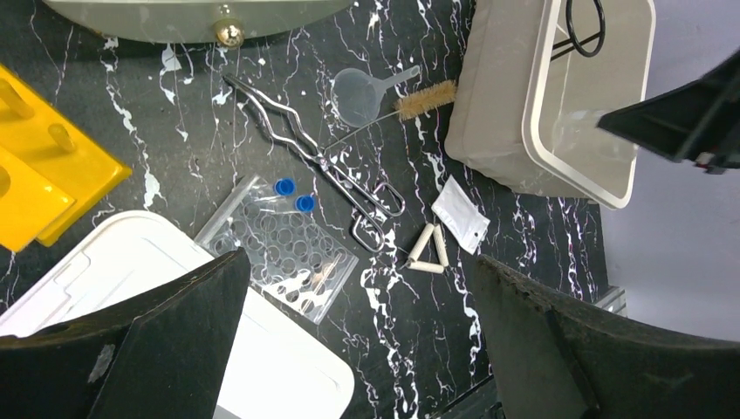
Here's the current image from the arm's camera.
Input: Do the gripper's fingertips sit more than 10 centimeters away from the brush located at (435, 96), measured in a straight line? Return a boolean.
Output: true
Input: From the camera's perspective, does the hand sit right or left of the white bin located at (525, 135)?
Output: left
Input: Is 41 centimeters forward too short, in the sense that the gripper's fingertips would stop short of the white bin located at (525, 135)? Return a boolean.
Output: false
